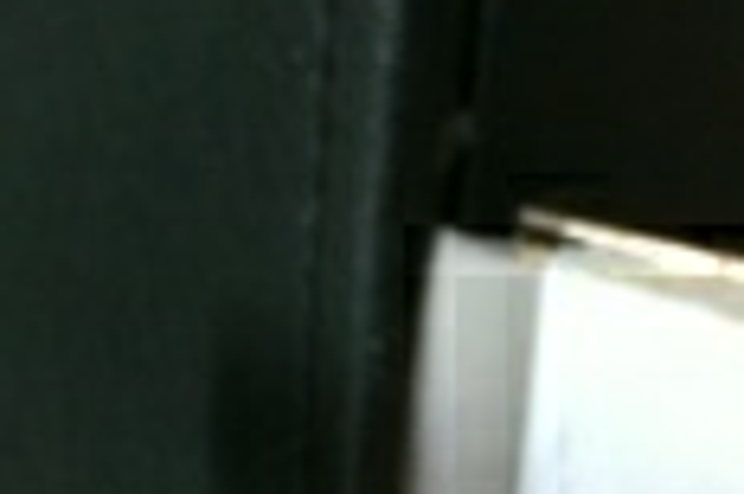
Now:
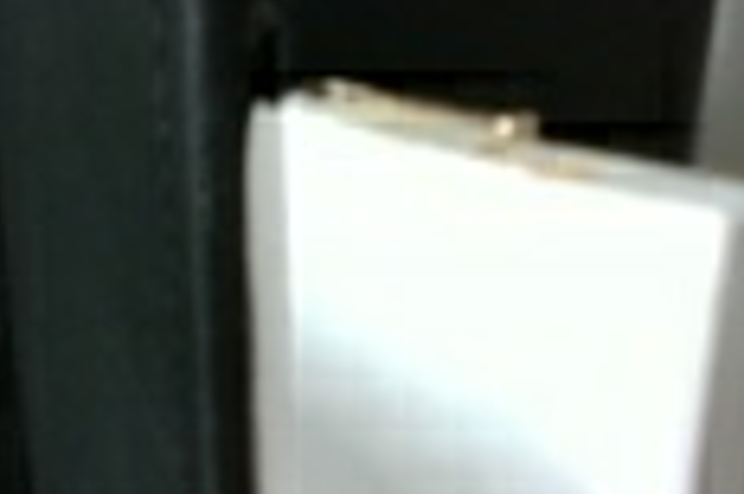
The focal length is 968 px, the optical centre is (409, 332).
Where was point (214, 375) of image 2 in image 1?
out of view
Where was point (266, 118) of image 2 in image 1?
[454, 253]
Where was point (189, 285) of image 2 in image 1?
[336, 442]
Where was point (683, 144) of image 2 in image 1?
out of view
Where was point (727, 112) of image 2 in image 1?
out of view
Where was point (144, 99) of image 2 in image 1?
[272, 216]
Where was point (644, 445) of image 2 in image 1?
out of view
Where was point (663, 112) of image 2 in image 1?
out of view
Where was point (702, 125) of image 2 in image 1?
out of view
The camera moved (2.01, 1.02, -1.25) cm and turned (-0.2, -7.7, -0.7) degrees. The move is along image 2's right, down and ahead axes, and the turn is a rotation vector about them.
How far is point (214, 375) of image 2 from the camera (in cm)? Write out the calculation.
Match in image 1: out of view, so can't triangulate
Depth ≈ 7.5 cm
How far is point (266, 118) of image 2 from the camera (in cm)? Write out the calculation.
Match in image 1: (454, 253)
Lens distortion: small
Corrected for the turn = (454, 253) rotated by (0.2, 7.7, 0.7) degrees = (587, 250)
Disparity in x = 587 - 266 = 321 px
Pixels from centre = 587 - 409 = 178 px
Depth = (focal length × move right - pixels from centre × move ahead) / disparity = (968 × 2.01 - 178 × (-1.25)) / 321 = (1945.68 - (-222.5)) / 321 = 2168.18 / 321 = 6.8 cm
